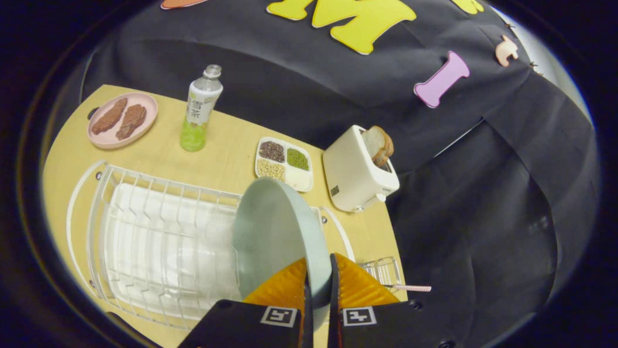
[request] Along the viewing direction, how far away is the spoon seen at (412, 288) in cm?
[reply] Maybe 28.8 centimetres.
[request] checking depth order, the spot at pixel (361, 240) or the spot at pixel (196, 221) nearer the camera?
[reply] The spot at pixel (196, 221) is closer.
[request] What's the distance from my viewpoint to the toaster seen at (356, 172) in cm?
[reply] The depth is 46.6 centimetres.
